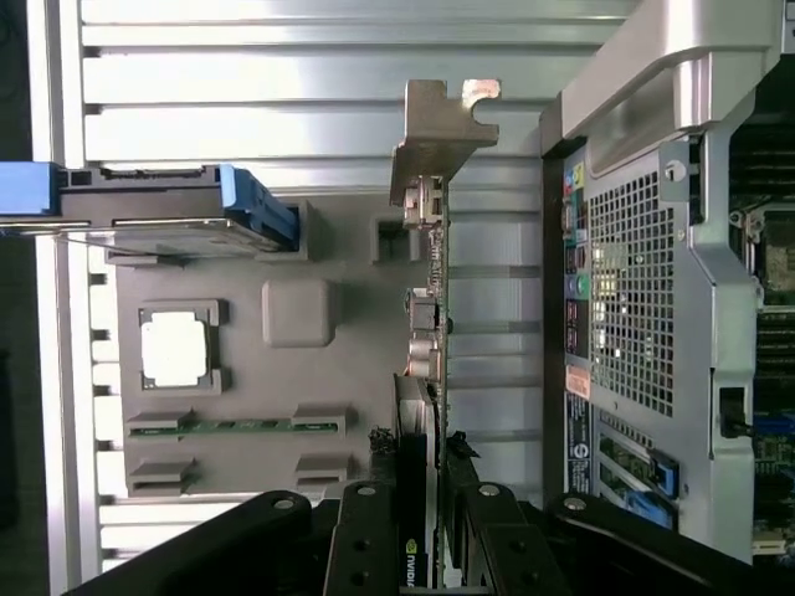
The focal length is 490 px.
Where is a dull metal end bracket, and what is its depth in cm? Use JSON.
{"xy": [442, 130], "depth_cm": 11.6}
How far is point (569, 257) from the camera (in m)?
0.326
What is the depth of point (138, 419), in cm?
32.6
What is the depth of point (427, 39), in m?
0.345
